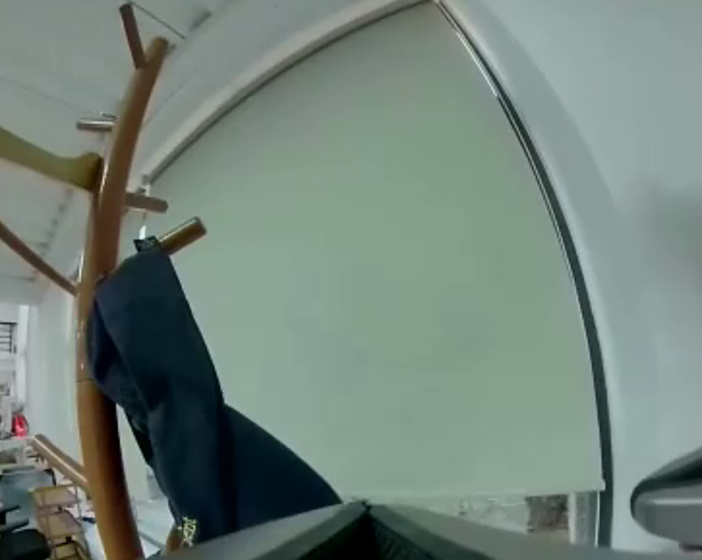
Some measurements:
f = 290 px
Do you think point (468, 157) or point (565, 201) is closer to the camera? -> point (565, 201)
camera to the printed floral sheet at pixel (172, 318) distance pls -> not in frame
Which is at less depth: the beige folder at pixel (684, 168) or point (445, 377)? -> not in the image
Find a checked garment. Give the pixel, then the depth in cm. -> not in view
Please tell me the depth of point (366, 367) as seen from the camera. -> 72.0 cm
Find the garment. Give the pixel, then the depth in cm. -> (188, 421), 14.2 cm
